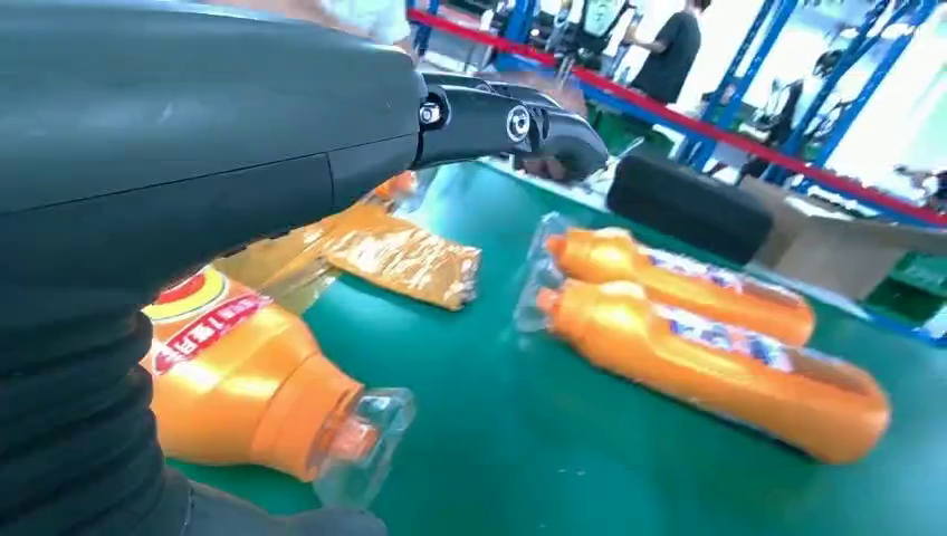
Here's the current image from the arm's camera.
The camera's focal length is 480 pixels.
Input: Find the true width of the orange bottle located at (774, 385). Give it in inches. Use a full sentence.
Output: The orange bottle located at (774, 385) has a width of 2.5 in.
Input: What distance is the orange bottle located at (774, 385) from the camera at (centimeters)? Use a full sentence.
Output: Measured from the camera, the orange bottle located at (774, 385) is 33.0 cm away.
